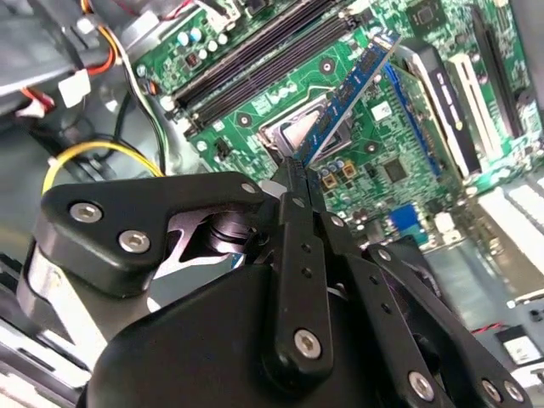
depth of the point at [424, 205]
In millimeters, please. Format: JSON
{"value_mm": 301}
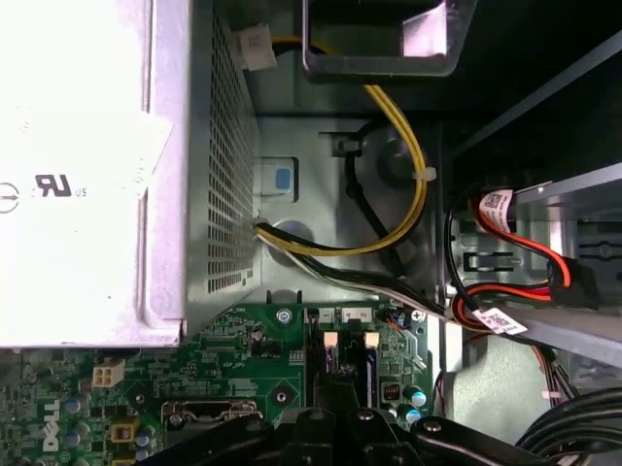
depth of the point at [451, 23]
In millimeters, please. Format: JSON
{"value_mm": 75}
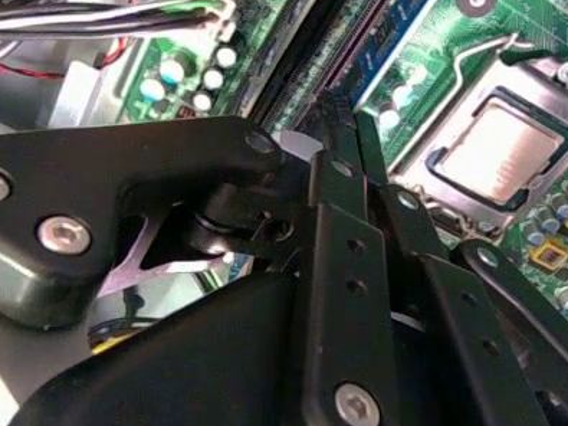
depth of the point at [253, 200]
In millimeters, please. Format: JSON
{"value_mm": 114}
